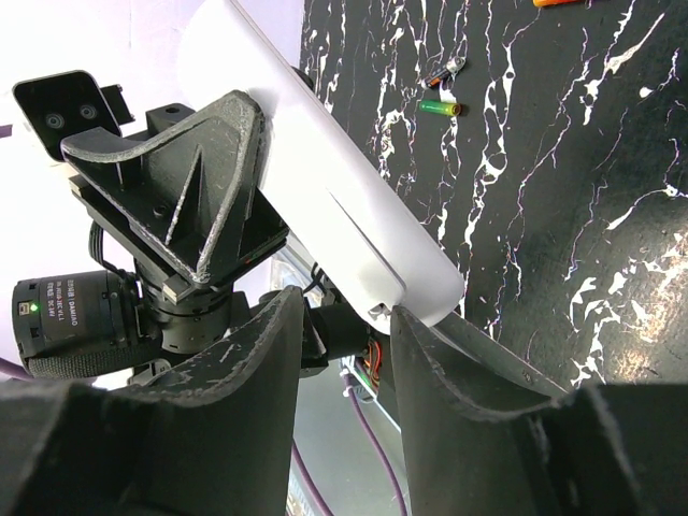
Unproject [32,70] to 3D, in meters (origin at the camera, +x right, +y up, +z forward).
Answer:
(-0.373, 0.227, 0.492)

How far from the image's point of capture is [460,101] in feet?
1.155

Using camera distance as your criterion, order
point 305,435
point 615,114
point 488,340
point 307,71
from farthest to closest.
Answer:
point 305,435
point 307,71
point 488,340
point 615,114

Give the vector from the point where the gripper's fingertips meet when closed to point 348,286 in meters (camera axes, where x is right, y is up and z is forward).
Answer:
(0.002, 0.010, 0.010)

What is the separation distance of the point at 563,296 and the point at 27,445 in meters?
0.311

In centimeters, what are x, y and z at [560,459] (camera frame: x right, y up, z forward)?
(2.3, -2.1, 4.5)

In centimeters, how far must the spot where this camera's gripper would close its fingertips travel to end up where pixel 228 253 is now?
6.1

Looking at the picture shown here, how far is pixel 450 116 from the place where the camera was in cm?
36.3

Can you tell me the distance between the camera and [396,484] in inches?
18.36

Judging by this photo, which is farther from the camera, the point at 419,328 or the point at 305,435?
the point at 305,435

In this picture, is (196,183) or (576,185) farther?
(576,185)

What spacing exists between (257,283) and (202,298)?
0.538 metres

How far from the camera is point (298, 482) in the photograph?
75.5 centimetres

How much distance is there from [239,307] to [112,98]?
15.9 cm

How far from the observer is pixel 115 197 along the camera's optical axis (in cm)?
19.0

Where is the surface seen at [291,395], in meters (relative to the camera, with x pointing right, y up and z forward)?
(-0.015, -0.035, 0.112)

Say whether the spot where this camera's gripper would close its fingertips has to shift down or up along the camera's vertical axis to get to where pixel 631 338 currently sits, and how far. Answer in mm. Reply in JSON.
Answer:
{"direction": "down", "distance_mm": 27}

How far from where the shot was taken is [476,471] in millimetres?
61

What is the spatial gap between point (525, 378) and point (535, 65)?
0.757 ft

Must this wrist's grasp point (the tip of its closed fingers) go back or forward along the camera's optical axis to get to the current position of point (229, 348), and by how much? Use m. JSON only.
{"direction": "back", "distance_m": 0.048}

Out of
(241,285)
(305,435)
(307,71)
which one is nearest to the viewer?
(307,71)

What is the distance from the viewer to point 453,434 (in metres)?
0.071

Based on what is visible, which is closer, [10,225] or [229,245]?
[229,245]

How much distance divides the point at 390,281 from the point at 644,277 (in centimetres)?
18.8

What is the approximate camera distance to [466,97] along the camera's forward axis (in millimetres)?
346

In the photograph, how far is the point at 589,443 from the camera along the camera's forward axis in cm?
4.0

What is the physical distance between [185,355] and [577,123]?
30.5 centimetres
